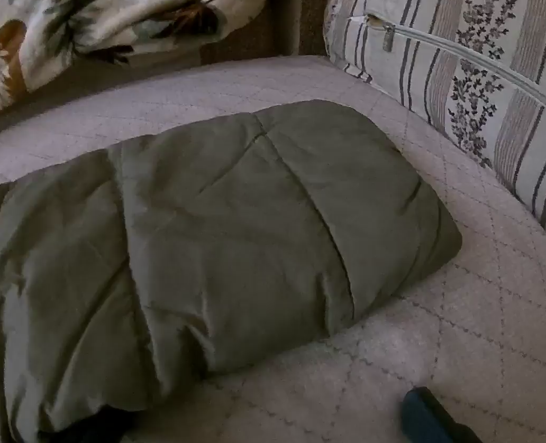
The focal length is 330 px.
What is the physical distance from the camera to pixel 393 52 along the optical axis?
0.301m

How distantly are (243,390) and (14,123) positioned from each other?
1.363ft

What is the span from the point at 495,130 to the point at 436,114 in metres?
0.070

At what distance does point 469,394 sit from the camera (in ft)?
0.369

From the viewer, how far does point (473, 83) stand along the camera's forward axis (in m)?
0.220

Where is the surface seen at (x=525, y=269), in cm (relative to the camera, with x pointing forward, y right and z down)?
(16.8, 16.8, 2.1)

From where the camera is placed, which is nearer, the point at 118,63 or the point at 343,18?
the point at 118,63

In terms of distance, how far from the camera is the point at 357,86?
0.352 meters

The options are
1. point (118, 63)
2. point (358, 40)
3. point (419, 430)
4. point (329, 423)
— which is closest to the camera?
point (419, 430)

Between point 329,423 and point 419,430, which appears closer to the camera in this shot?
point 419,430

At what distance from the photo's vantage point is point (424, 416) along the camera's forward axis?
0.266 ft

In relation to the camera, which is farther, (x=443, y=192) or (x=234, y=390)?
(x=443, y=192)

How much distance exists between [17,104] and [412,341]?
43.9 cm

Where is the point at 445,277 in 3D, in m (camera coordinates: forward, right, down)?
(0.156, 0.093, 0.026)

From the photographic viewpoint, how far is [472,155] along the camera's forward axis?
9.52 inches

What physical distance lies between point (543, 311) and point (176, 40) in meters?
0.392

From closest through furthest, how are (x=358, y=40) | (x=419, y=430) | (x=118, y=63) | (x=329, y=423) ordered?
(x=419, y=430)
(x=329, y=423)
(x=118, y=63)
(x=358, y=40)

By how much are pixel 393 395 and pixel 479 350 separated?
0.185 ft

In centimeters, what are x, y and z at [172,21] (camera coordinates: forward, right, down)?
(28.9, -10.1, -21.9)

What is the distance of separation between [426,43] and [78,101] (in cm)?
37.9

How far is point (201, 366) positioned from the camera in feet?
0.351

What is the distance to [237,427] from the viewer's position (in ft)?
0.331

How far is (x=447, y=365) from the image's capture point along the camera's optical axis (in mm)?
122
